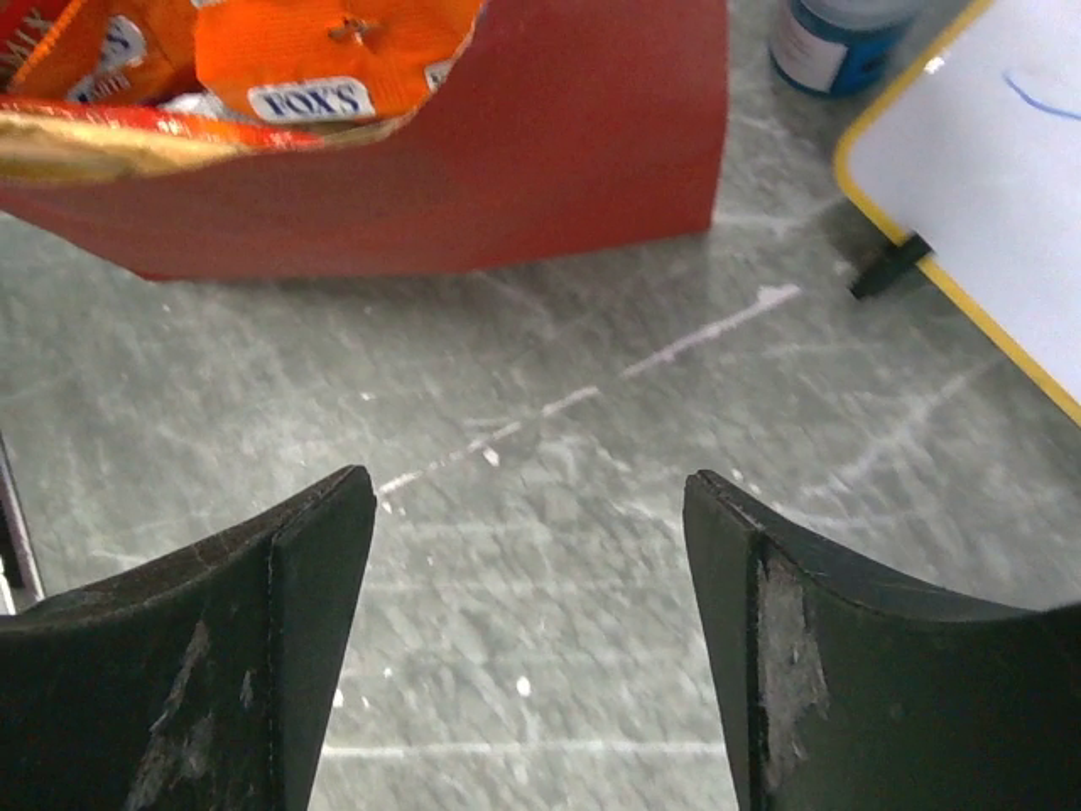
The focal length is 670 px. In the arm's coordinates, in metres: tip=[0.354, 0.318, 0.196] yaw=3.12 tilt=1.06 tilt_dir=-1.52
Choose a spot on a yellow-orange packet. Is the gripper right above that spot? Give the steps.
Yellow-orange packet: at (294, 59)
Where the gripper would land: (594, 498)
Error right in the image ≈ -0.079 m
Error up in the image ≈ 0.128 m
Image right, in the arm's axes = (cos(yaw), sin(yaw)) = (cos(3.12), sin(3.12)) = (-1.000, 0.022)
Image up, in the arm's axes = (-sin(yaw), cos(yaw)) = (-0.022, -1.000)
Move = error right · image right + error up · image up = -0.079 · (-1.000, 0.022) + 0.128 · (-0.022, -1.000) = (0.076, -0.130) m
Target = tip + move = (0.354, 0.318) + (0.076, -0.130) = (0.430, 0.188) m
Length of the move = √(0.076² + (-0.130)²) = 0.151 m
Lined up (within 0.02 m)? 0.151 ≥ 0.02, so no
